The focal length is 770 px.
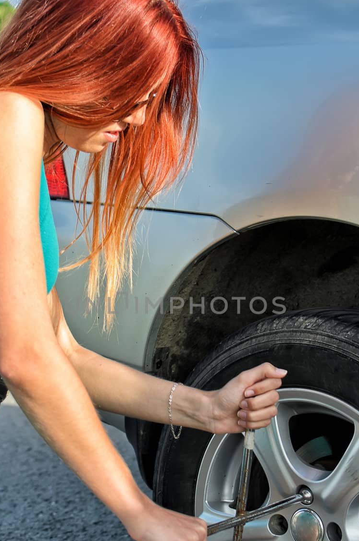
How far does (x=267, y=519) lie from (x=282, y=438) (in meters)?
0.18

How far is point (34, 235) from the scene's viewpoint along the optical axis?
109cm

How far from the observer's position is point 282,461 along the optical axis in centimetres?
164

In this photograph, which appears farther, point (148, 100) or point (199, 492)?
point (199, 492)

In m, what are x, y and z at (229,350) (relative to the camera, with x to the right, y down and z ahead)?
(0.11, 0.18, 1.71)

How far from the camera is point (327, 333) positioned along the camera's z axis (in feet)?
5.07

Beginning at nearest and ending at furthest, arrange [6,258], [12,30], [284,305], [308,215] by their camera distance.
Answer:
[6,258], [12,30], [308,215], [284,305]

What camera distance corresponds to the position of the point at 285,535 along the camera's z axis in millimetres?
1621

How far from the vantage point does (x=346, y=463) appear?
1521 mm

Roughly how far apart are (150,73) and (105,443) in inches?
23.4

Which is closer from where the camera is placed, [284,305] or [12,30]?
[12,30]

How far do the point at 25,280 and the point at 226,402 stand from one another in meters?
0.53

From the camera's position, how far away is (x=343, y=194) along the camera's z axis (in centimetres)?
152

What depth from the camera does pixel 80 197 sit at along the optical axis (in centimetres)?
195

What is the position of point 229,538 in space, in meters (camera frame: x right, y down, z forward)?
(0.11, 0.60, 1.71)

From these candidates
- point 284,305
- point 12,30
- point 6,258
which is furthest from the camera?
point 284,305

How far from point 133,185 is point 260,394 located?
526mm

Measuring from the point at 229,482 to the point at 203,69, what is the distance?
945mm

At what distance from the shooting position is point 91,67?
120 centimetres

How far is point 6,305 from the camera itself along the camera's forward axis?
1.05 meters

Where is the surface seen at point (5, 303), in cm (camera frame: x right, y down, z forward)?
(-24, 5, 105)

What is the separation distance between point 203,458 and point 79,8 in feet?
3.32
